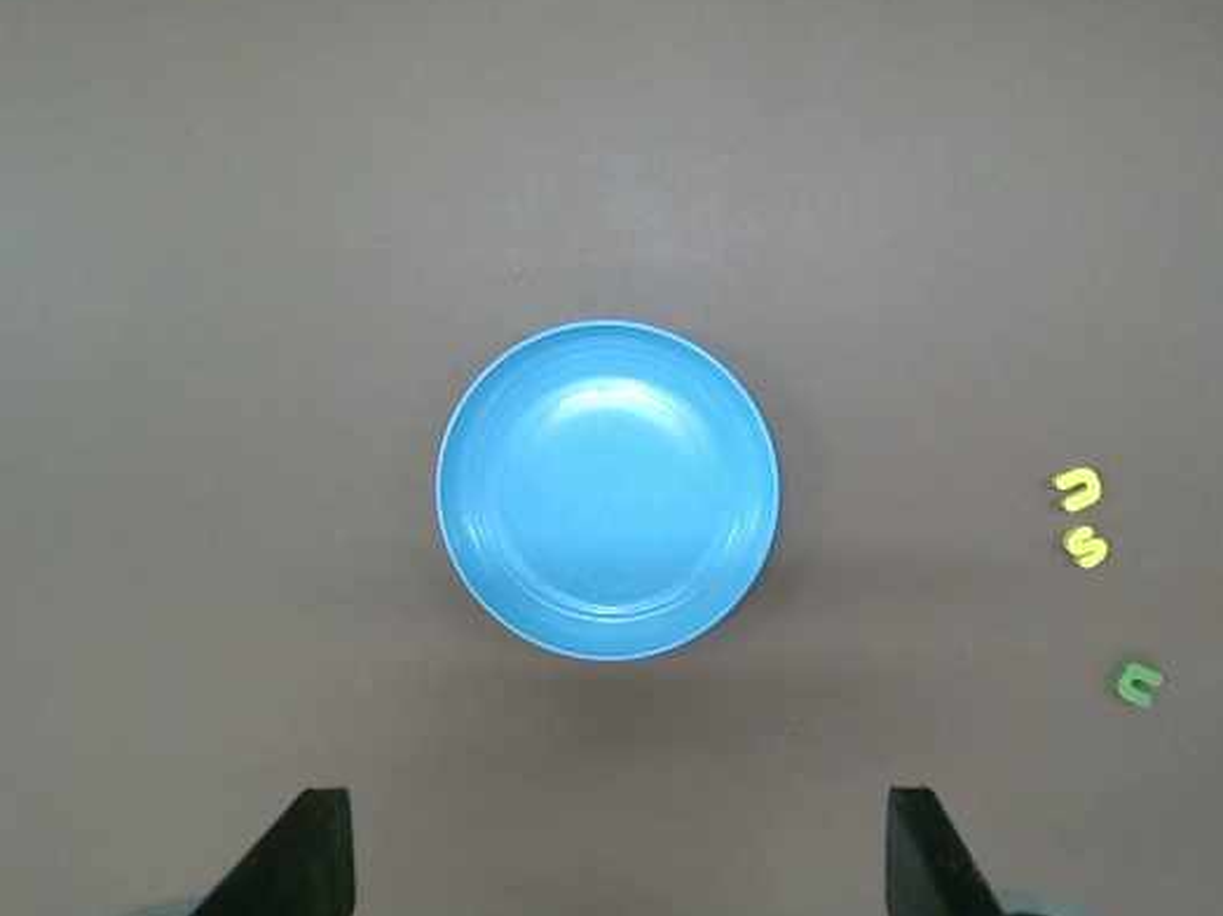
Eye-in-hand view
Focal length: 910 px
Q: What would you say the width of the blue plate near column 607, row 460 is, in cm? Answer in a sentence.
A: For the blue plate near column 607, row 460, the width is 19.7 centimetres.
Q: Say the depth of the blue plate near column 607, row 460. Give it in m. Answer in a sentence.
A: The blue plate near column 607, row 460 lies at roughly 0.541 metres from the camera.
